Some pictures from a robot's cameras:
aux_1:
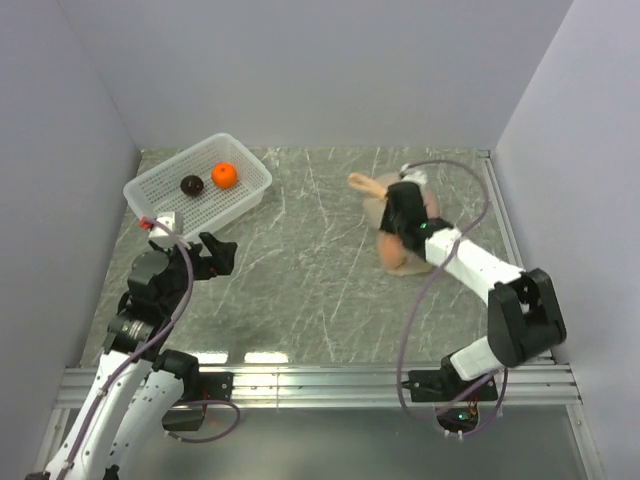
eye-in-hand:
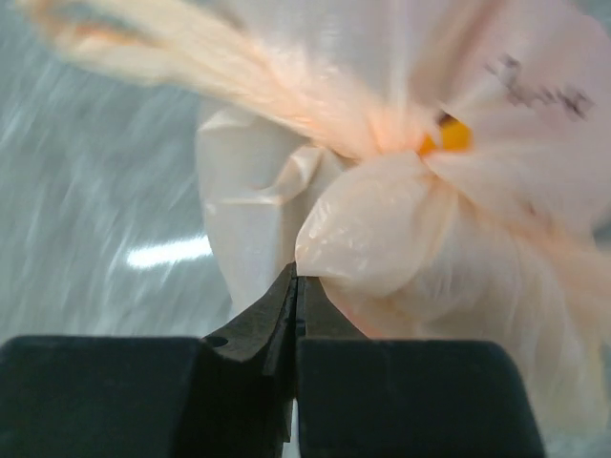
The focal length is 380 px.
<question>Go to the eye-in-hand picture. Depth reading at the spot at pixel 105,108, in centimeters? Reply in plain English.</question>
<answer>The camera is 29.6 centimetres from the spot at pixel 105,108.</answer>
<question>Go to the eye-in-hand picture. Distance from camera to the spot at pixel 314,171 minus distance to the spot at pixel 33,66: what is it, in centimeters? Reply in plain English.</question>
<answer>Approximately -8.9 centimetres.</answer>
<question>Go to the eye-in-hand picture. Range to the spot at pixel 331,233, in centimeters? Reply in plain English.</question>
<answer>I'd estimate 14.9 centimetres.</answer>
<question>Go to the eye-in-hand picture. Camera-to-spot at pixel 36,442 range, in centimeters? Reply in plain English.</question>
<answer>Estimated at 2.9 centimetres.</answer>
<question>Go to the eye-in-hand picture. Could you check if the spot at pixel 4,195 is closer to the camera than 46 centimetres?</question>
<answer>yes</answer>
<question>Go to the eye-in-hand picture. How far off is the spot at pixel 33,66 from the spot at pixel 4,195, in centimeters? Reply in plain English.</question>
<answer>That's roughly 11.0 centimetres.</answer>
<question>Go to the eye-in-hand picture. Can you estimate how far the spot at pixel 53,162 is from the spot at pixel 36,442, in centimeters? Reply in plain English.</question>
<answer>My estimate is 34.0 centimetres.</answer>
